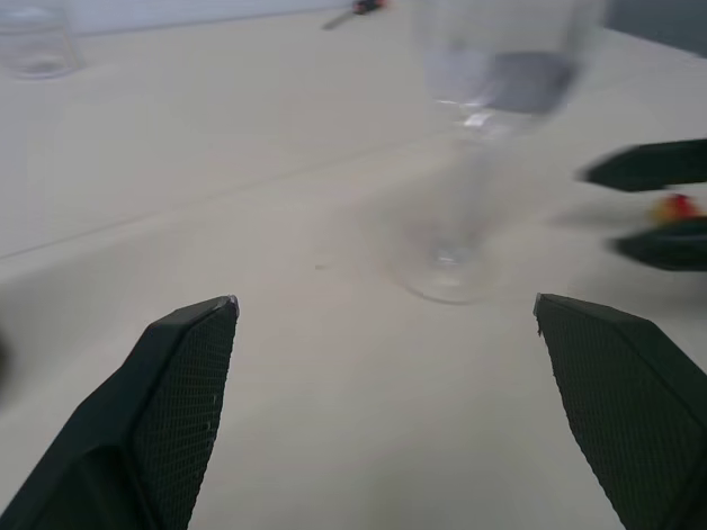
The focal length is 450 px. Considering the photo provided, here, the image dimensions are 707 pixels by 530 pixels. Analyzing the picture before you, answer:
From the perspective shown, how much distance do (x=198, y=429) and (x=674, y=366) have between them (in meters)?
0.077

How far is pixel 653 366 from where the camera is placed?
0.217 feet

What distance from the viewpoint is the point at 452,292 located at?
0.254 meters

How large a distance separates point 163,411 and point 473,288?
0.216 m

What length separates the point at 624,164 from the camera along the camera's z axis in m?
0.250

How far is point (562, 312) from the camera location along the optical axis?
93mm

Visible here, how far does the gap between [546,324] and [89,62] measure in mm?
513

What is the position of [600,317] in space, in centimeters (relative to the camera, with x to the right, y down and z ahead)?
(4.4, 1.0, 7.9)

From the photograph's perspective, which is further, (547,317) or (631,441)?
(547,317)

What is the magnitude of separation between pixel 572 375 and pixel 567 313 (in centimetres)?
1.2

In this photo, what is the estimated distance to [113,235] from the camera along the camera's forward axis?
270mm

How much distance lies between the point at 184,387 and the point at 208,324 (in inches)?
0.60

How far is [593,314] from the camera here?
0.082 metres

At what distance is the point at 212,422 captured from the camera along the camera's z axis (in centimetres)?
8.3

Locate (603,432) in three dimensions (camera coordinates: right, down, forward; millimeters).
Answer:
(44, 29, 77)

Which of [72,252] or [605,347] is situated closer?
[605,347]

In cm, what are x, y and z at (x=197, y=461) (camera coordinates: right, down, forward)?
(-2.7, 3.4, 7.5)

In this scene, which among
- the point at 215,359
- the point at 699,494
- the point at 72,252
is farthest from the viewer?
the point at 72,252

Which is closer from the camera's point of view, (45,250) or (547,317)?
(547,317)

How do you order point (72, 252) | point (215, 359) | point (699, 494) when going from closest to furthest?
point (699, 494) < point (215, 359) < point (72, 252)

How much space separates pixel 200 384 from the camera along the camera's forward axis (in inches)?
3.07

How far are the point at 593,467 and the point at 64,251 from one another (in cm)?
28.3

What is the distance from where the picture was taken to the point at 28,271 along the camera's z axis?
24.5cm
